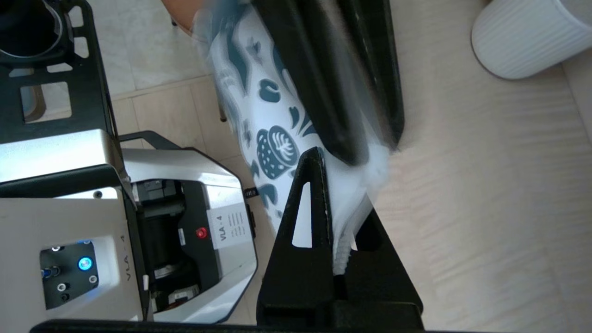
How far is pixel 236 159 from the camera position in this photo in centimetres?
112.3

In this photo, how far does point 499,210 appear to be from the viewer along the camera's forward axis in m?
0.298

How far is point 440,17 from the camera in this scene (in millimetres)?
341

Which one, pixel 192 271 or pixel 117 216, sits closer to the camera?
pixel 117 216

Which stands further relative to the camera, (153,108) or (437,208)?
(153,108)

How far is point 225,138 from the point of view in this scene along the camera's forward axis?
3.746 ft

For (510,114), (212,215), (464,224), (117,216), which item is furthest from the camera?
(212,215)

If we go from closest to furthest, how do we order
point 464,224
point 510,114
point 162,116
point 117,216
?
point 464,224 < point 510,114 < point 117,216 < point 162,116

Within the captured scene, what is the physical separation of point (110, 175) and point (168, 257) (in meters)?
0.461

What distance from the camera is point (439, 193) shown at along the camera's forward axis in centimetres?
29.6

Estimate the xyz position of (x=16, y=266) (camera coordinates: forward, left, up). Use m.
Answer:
(0.215, 0.204, -0.073)

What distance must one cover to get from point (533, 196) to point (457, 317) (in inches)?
5.89

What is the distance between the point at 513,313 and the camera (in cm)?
27.2

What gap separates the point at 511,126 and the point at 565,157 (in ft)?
0.221

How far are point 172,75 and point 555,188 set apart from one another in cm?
123.4

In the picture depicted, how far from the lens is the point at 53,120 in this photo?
0.431 metres

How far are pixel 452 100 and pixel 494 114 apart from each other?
0.050 m

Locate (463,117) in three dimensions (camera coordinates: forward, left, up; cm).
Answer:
(32.1, -18.0, 5.2)

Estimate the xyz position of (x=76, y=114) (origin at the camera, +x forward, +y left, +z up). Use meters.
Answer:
(0.437, 0.327, 0.076)

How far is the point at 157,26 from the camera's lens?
1.242 meters

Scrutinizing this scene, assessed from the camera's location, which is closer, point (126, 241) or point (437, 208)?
point (437, 208)

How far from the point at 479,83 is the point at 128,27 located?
4.483ft

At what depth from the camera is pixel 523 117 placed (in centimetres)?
32.9
